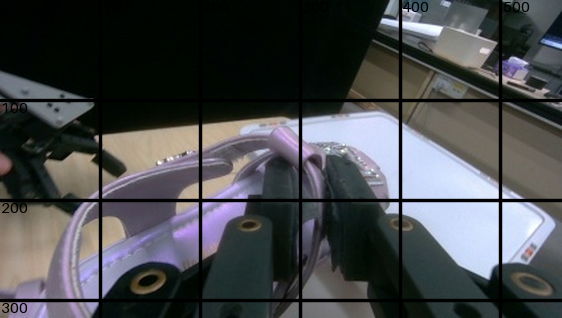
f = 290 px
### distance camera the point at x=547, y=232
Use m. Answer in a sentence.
Relative to the camera, the point at x=547, y=232 sits at a depth of 0.271m.

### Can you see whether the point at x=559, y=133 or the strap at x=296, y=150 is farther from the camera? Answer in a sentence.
Of the point at x=559, y=133 and the strap at x=296, y=150, the more remote from the camera is the point at x=559, y=133.

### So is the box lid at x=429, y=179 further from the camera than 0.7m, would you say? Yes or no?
No

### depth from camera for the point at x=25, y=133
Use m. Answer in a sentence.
Measured from the camera, the point at x=25, y=133 is 0.290m away.

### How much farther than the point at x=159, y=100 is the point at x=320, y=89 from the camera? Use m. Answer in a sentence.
The point at x=320, y=89 is farther from the camera than the point at x=159, y=100 by 0.418m.

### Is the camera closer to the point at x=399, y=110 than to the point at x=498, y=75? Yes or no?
No

